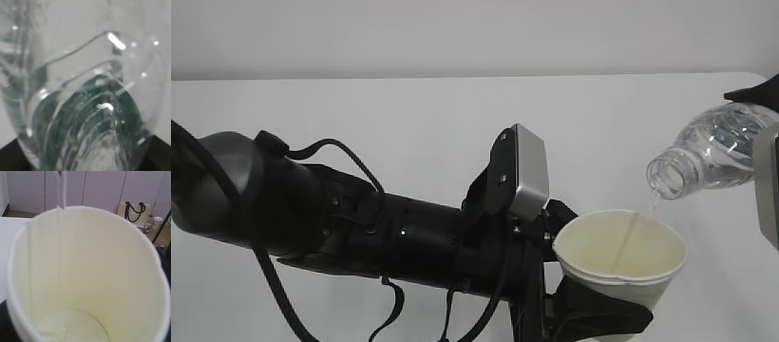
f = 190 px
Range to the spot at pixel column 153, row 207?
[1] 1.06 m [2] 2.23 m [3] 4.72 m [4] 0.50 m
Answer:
2
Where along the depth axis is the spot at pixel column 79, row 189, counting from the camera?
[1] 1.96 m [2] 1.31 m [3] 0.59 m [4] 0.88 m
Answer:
1
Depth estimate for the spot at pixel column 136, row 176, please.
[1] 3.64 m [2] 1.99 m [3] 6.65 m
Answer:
2
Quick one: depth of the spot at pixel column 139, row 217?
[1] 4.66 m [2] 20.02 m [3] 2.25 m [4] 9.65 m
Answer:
3
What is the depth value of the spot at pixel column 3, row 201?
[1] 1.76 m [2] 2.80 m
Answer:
1
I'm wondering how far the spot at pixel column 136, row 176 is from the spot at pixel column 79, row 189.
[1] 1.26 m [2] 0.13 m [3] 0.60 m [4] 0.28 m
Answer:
3
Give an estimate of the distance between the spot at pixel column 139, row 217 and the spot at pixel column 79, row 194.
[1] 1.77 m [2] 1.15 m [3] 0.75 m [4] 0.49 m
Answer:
3
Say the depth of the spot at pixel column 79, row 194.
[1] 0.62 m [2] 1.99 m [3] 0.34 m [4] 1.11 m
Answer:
2
